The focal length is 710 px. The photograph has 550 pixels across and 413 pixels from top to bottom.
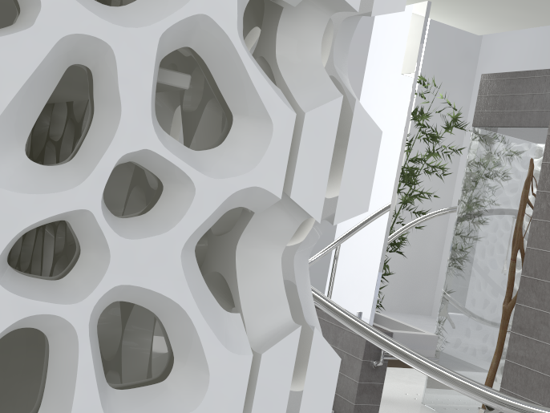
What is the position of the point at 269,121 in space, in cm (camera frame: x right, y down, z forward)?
(-1, -10, 85)

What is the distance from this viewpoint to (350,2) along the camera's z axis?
885mm

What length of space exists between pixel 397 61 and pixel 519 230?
161cm

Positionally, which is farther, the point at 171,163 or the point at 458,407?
the point at 458,407

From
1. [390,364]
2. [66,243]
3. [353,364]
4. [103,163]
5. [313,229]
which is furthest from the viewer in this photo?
[390,364]

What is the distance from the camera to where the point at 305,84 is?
0.92 meters

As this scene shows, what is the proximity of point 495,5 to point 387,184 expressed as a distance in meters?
3.97

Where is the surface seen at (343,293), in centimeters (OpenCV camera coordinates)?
(44, 55, 460)

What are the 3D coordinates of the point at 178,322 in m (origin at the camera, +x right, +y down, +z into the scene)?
(-0.11, 0.14, 0.84)

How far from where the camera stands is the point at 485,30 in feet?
27.9

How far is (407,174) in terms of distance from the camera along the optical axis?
850 cm

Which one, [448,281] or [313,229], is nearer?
[313,229]

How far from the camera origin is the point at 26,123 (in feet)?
2.43

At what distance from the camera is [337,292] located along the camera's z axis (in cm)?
466

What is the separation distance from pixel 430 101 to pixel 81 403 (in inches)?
486

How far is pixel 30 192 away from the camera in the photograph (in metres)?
0.72

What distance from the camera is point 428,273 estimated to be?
1297 cm

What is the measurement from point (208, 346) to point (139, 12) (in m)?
0.39

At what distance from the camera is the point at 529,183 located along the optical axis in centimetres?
518

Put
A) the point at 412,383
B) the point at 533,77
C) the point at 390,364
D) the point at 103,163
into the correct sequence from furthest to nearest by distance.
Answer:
the point at 390,364 > the point at 412,383 > the point at 533,77 > the point at 103,163

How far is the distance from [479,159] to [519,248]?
3.54 ft

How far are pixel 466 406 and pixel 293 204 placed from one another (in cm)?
533

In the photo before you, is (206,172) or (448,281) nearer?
(206,172)
